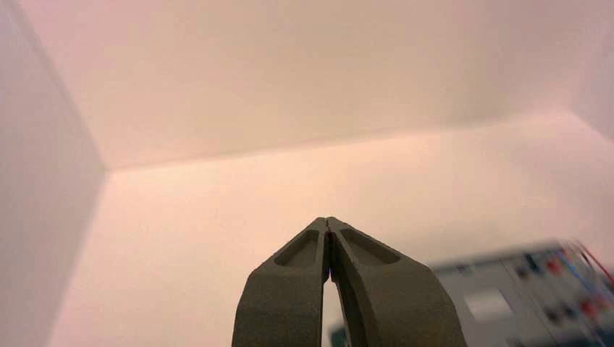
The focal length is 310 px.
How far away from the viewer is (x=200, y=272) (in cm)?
46.6

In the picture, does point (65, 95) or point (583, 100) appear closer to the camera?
point (65, 95)

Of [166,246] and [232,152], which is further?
[232,152]

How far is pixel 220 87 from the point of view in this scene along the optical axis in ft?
1.871

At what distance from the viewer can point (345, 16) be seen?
536 mm

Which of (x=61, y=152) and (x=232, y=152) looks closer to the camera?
(x=61, y=152)

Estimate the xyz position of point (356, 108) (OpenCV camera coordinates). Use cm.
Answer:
(10.8, -14.1, 66.8)

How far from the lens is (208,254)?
48.6 cm

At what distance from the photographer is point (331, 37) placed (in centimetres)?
55.5

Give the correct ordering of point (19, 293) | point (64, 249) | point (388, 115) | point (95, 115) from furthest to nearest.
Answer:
point (388, 115), point (95, 115), point (64, 249), point (19, 293)

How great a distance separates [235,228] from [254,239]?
3.9cm

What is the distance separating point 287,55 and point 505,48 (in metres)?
0.455

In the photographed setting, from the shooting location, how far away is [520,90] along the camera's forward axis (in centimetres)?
70.8

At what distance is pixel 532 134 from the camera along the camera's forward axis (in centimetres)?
67.1

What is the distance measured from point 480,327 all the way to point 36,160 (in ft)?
2.060

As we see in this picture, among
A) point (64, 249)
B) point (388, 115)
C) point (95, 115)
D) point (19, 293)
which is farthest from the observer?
point (388, 115)

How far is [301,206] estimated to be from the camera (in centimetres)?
54.7

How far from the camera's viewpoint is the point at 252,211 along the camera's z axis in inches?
21.27

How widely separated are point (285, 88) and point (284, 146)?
0.116m

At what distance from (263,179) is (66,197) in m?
0.324

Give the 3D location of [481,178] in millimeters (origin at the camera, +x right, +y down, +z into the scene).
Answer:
(333, 8, 591)

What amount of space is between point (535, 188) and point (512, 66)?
0.910 ft

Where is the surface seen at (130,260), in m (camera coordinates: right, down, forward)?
(-0.269, 0.134, 0.478)
